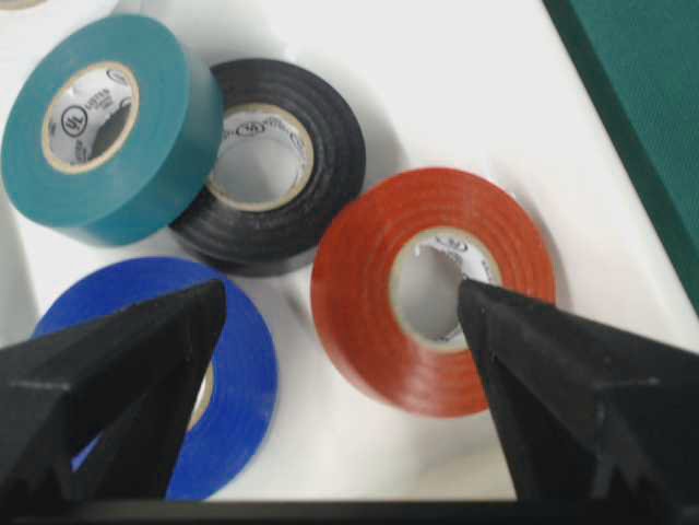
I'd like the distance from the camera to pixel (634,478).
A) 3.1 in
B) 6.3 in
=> A
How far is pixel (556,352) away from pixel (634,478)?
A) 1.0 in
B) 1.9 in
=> A
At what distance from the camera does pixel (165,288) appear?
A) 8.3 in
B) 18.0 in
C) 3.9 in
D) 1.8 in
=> A
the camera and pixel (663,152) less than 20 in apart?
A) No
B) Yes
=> B
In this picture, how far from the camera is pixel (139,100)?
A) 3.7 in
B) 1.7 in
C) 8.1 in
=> C
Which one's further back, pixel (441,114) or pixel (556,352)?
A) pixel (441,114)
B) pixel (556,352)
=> A
